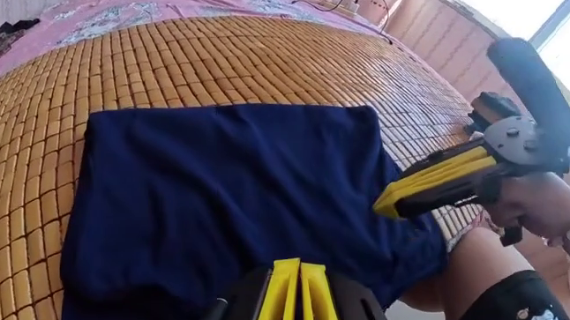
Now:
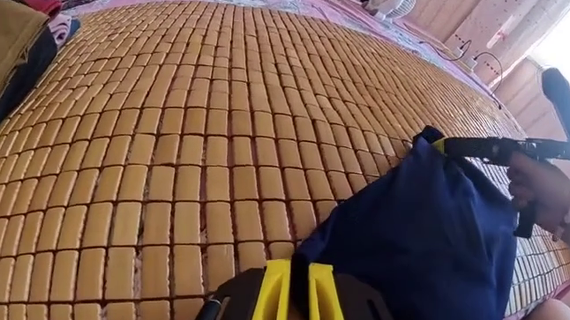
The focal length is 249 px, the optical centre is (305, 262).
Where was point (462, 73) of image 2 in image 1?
[345, 20]
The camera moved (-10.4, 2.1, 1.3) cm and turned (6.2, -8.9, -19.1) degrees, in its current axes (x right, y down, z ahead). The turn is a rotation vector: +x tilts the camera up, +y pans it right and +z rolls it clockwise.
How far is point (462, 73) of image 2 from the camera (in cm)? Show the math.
Match in image 1: (345, 20)
Lens distortion: too large to triangulate
Estimated depth ~ 80.3 cm
